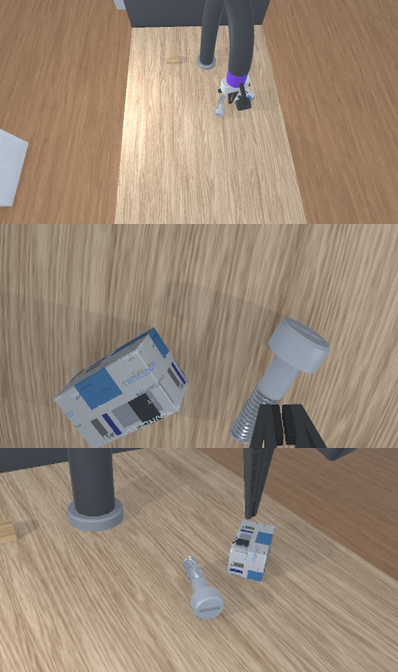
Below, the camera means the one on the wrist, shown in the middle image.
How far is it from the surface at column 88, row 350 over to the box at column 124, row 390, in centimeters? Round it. 6 cm
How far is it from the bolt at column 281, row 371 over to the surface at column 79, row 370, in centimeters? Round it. 16 cm
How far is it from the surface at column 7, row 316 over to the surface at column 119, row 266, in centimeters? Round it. 12 cm
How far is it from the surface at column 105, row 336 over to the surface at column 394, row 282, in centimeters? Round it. 22 cm
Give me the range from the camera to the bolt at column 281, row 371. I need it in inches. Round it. 9 in
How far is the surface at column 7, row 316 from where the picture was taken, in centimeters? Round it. 27 cm
